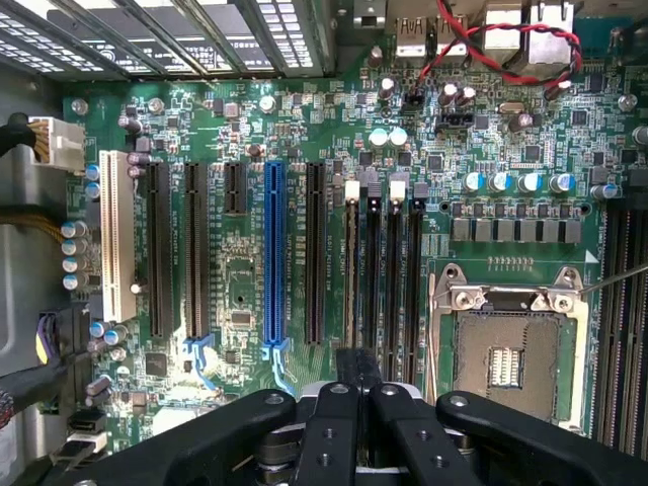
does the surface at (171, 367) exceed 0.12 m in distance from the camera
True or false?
True.
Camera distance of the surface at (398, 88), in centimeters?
19.0 cm.
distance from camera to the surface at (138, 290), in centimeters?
19.8 cm.
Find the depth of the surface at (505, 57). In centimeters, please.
16.9 cm.
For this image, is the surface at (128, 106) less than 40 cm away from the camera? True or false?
True.
